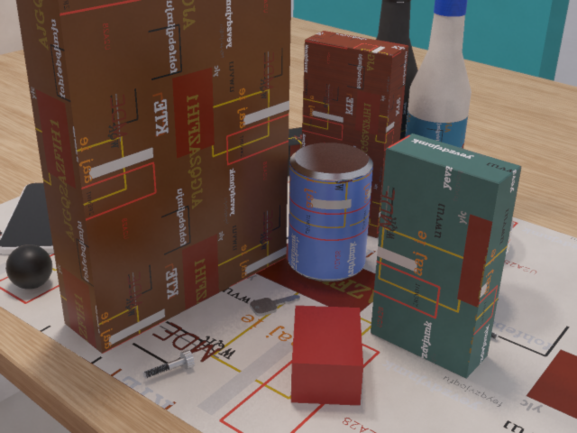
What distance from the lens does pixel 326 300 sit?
0.684 m

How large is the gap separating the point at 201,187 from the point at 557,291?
33.8 centimetres

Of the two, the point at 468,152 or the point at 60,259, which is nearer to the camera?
the point at 468,152

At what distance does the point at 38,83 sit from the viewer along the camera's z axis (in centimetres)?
53.5

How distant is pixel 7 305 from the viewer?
670 mm

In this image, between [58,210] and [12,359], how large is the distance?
128 mm

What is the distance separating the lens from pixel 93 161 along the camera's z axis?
0.541m

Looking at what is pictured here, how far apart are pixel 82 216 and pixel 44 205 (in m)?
0.279

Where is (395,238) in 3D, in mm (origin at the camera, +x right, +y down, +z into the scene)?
(81, 17, 589)

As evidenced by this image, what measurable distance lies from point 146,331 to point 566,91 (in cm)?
81.8

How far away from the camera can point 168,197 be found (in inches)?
23.82

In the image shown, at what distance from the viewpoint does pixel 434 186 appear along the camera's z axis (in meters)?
0.548

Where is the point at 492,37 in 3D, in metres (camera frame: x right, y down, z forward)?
(0.498, -0.437, 1.885)

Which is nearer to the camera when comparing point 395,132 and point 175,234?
point 175,234

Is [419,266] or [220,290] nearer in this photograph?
[419,266]

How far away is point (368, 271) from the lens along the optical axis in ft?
2.384

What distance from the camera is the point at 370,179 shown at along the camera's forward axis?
68.1cm

